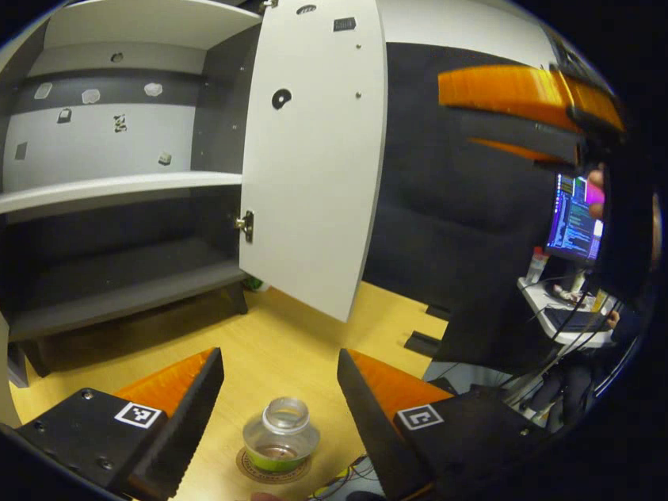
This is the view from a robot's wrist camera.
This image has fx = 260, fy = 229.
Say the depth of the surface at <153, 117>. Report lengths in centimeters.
39.7 centimetres
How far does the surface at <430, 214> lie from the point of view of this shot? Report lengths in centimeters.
114.6 centimetres
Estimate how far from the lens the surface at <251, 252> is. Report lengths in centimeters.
42.1 centimetres
